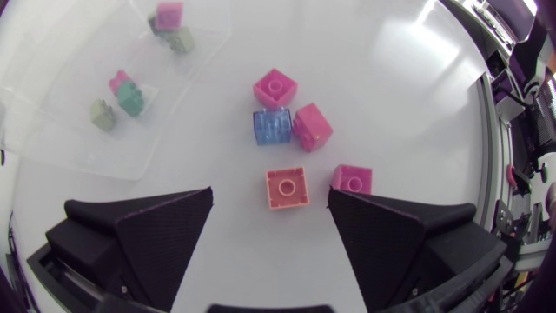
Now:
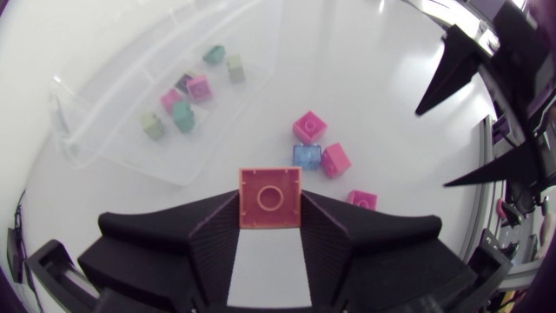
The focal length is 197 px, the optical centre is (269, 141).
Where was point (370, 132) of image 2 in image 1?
[352, 92]
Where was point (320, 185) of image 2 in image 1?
[296, 160]
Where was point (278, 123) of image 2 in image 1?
[238, 91]
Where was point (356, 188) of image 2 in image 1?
[343, 161]
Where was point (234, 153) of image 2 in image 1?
[189, 132]
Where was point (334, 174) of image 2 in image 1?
[313, 145]
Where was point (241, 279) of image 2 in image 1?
[213, 283]
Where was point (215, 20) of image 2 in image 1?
out of view
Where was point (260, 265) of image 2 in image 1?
[232, 266]
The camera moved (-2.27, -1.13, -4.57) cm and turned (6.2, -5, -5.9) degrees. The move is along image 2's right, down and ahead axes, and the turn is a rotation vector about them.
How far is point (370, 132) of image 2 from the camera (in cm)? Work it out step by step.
In image 1: (352, 92)
Lens distortion: too large to triangulate
Estimated depth ≈ 25.6 cm
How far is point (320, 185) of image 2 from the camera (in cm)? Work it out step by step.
In image 1: (296, 160)
Lens distortion: small
Corrected for the turn = (296, 160) rotated by (-6.2, 5, 5.9) degrees = (311, 186)
Shift in x = 311 - 320 = -9 px, too small to triangulate
Estimated depth ≈ 22.7 cm
